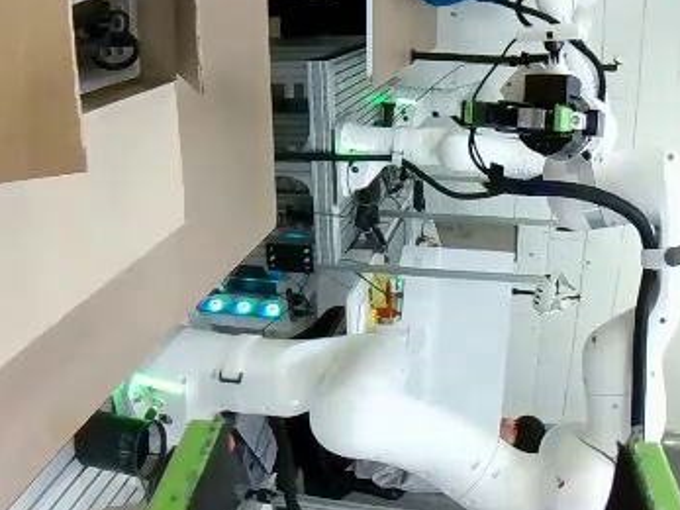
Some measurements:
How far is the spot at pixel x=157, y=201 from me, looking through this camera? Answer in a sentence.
It's 59 cm away.

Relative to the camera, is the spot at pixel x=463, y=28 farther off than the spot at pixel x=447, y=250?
yep

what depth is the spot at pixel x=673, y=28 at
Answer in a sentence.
It's 285 cm away.

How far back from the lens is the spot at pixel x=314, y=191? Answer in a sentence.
The depth is 195 cm.

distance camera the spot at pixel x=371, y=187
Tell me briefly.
212 cm, roughly.

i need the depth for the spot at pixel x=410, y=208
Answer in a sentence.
It's about 253 cm away.

